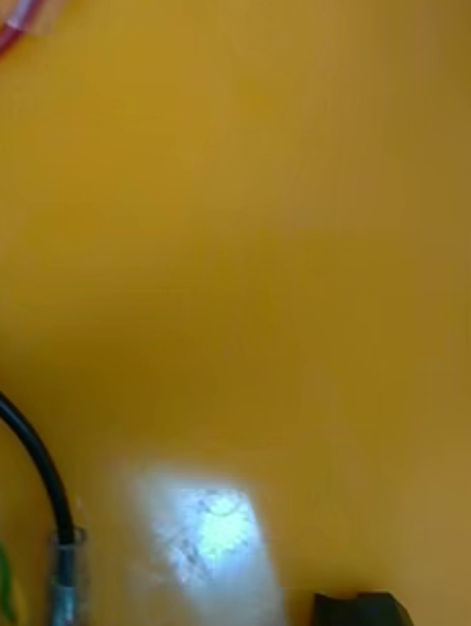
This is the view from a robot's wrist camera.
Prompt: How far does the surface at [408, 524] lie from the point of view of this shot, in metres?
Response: I'd estimate 0.104 metres.

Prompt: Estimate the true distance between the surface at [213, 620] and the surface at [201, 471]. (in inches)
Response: approx 0.9 inches

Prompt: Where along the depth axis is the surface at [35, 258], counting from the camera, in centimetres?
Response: That's 8.1 centimetres.

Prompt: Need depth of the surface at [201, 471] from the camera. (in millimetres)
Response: The camera is 96 millimetres from the surface at [201, 471].

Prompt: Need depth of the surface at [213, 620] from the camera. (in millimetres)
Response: 107 millimetres from the camera.

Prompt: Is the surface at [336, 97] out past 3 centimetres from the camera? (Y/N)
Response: Y

